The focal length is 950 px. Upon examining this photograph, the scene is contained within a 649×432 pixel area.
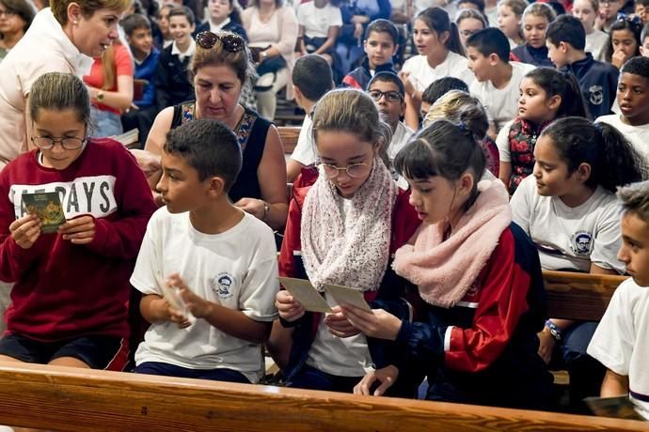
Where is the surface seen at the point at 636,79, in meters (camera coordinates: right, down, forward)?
(1.44, -0.63, 4.39)

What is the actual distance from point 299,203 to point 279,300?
346mm

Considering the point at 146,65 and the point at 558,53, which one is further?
the point at 146,65

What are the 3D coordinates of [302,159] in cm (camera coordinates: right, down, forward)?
(-10, -26, 437)

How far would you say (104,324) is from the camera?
2867 mm

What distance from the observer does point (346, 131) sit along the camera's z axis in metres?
2.60

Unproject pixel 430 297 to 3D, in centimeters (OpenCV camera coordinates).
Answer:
(28, 21, 251)

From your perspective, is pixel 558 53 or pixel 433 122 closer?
pixel 433 122

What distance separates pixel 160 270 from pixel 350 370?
1.98 feet

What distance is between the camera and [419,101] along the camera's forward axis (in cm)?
600

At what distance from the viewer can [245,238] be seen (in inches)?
104

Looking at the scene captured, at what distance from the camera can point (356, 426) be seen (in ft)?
6.79

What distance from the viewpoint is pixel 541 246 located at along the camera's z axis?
3295 millimetres

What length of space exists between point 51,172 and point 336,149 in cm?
88

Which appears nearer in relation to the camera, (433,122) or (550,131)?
(433,122)

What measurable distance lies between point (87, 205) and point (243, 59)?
0.75 metres

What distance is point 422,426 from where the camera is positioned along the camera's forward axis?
202 centimetres

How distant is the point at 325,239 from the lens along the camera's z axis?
2672 millimetres

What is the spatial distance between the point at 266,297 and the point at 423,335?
0.47 meters

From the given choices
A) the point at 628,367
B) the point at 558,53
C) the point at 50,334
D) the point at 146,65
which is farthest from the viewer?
the point at 146,65

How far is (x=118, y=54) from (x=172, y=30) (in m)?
2.44

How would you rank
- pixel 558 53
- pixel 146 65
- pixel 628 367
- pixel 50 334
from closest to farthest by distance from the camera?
pixel 628 367 → pixel 50 334 → pixel 558 53 → pixel 146 65

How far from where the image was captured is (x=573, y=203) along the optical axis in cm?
320
